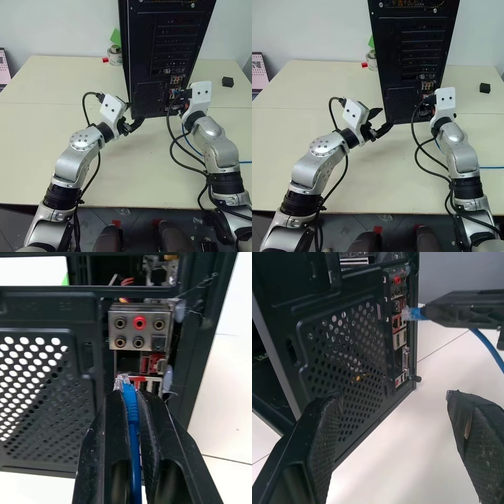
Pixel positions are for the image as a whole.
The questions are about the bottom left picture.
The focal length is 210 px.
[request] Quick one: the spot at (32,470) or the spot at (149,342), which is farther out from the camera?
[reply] the spot at (32,470)
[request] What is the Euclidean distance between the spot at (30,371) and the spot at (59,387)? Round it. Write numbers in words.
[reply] two centimetres
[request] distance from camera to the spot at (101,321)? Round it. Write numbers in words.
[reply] twelve centimetres
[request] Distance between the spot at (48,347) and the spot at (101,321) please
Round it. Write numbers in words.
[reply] four centimetres
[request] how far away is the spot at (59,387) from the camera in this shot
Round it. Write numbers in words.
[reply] fifteen centimetres
